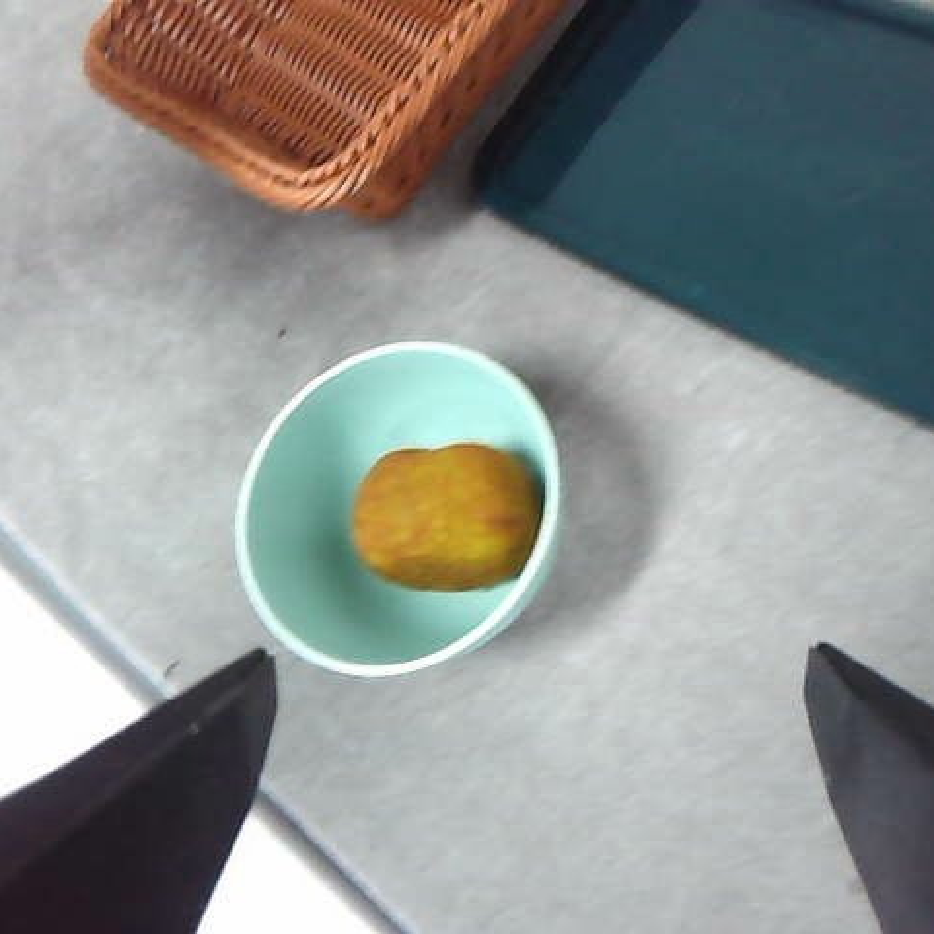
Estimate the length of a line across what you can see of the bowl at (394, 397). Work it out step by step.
True span ≈ 10.9 cm
Edges: (238, 509), (559, 509)
Span in the image = 559 - 238 = 321 px
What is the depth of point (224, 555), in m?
0.38
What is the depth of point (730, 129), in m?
0.38
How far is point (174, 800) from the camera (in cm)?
9.4
